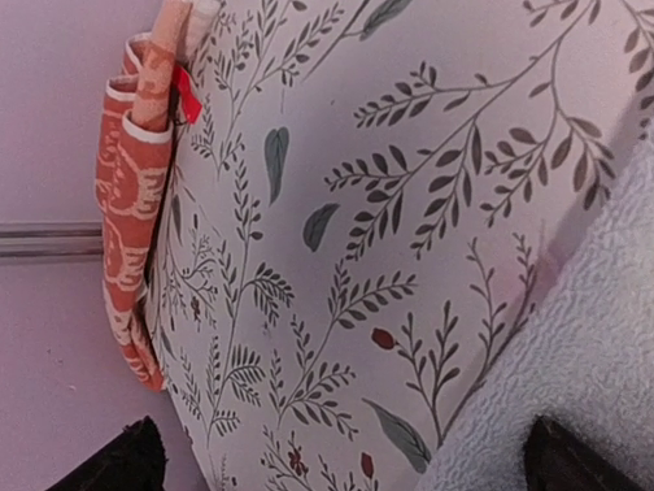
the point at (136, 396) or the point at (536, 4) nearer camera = point at (536, 4)
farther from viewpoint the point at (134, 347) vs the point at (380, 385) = point at (134, 347)
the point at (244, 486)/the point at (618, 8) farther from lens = point at (244, 486)
